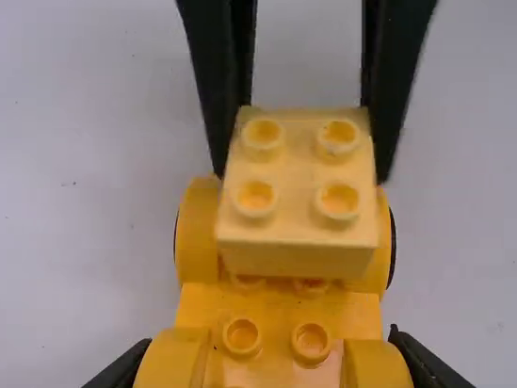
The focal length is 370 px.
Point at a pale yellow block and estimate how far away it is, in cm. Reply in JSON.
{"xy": [297, 218], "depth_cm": 7.4}
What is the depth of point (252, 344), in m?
0.09
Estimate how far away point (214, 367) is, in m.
0.08
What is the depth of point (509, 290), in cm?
11.9
